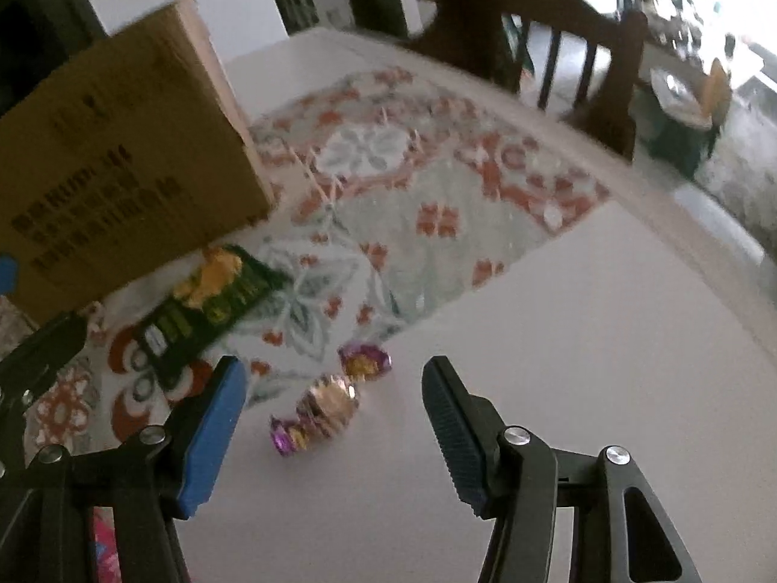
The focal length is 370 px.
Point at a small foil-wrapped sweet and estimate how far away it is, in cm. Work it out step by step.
Pixel: (363, 359)
Endpoints: (365, 342), (365, 380)
Size in pixels = 380 - 342 = 38 px
Actual size ≈ 1.6 cm
Distance from the camera = focal length · actual size / size in pixels = 370 · 1.6 / 38 = 15.6 cm
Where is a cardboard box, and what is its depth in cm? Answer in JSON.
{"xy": [129, 161], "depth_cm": 18.1}
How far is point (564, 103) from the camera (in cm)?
145.6
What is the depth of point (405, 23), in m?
2.312
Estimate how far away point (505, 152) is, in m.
0.224
